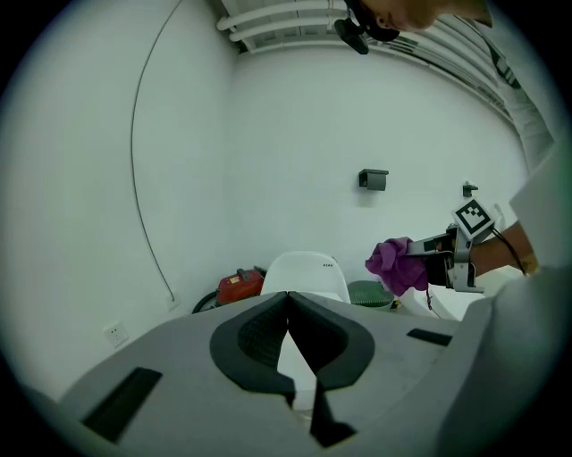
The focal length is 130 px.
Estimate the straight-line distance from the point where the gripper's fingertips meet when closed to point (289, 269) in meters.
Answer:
0.598

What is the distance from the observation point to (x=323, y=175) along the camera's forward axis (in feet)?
2.985

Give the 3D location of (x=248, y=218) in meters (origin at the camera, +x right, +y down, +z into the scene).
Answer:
(-0.291, -0.070, 1.048)

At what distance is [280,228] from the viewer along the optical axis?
1016 mm

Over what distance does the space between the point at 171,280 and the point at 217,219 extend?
0.547 m

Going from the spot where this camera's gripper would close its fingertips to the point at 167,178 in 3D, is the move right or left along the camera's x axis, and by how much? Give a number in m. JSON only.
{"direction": "left", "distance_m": 0.610}

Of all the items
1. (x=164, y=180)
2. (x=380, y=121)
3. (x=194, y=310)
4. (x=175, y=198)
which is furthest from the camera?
(x=380, y=121)

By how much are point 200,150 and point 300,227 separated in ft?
2.898

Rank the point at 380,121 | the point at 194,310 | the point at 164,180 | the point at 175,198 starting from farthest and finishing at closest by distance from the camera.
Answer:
1. the point at 380,121
2. the point at 194,310
3. the point at 175,198
4. the point at 164,180

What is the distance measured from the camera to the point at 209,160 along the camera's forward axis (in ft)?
2.742

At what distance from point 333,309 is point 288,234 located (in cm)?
93.7

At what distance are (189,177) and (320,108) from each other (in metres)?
1.067

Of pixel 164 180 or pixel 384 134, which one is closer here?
pixel 164 180

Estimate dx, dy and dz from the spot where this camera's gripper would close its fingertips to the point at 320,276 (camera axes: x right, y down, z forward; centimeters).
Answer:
(17.1, 20.0, 54.8)

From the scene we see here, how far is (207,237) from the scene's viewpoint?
0.870 metres

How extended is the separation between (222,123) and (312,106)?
750 millimetres

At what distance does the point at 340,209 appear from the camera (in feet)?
3.031

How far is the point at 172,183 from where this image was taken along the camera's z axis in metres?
0.575

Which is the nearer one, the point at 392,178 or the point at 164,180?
the point at 164,180

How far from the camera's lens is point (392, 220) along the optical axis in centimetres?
86.1

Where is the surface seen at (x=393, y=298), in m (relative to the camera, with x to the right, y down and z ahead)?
(0.716, 0.475, 0.689)

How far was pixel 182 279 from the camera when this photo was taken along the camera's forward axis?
0.640m

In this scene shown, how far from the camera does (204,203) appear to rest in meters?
0.827

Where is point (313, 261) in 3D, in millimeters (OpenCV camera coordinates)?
(144, 182, 681)

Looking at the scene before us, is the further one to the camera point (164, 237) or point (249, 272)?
point (249, 272)

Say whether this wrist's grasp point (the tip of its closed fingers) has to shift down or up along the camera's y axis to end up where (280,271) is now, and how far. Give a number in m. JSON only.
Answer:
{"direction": "down", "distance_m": 0.179}

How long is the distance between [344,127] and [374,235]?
2.777 feet
